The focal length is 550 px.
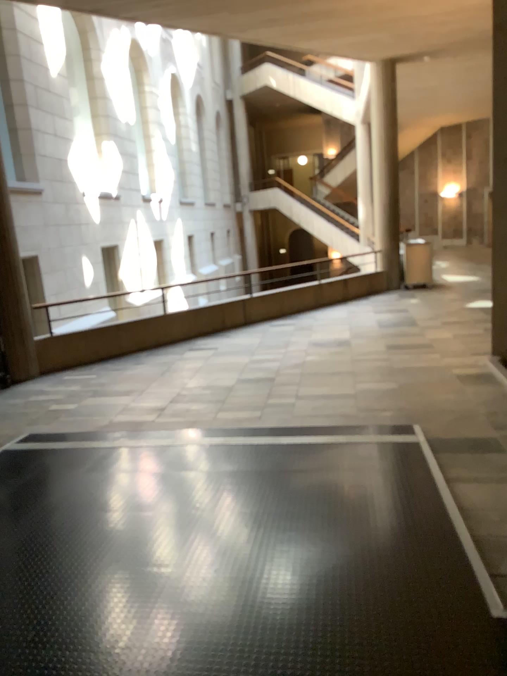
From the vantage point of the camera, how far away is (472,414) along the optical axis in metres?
4.83

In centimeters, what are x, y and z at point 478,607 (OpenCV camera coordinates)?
(95, 117, 233)

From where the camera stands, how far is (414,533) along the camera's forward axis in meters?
2.93

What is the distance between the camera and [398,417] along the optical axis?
4840 mm

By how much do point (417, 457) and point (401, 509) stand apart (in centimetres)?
89

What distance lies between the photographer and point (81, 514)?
134 inches

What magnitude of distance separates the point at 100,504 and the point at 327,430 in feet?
6.41

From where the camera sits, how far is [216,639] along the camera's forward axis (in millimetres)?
2221

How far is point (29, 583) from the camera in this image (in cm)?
270

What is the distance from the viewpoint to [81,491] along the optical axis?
3693mm

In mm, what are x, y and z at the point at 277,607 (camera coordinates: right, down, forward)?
(108, 1198, 2387)

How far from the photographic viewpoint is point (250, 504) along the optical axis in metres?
3.35

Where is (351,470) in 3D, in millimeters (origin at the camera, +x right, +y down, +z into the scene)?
(684, 964, 3812)

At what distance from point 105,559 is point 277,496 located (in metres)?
1.10

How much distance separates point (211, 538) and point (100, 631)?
805 mm

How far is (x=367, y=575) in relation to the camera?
2.57 m
